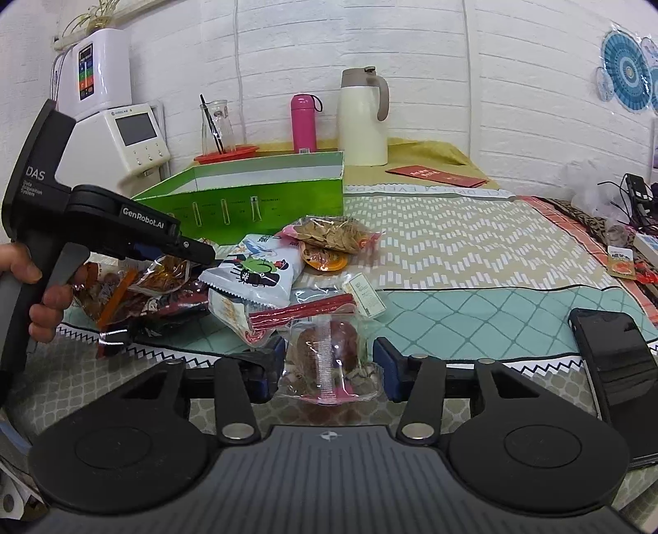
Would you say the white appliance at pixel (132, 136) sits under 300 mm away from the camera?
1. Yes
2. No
2

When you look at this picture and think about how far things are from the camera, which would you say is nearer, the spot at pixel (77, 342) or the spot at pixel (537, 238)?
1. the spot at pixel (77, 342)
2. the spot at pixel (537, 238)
1

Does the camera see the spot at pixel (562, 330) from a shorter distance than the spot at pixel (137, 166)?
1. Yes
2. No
1

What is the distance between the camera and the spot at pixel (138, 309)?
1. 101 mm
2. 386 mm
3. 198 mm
3

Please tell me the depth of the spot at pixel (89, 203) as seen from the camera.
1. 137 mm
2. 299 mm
1

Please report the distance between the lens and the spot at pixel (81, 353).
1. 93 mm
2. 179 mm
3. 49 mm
2

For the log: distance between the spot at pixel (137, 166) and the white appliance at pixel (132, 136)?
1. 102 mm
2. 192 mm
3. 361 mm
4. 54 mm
1

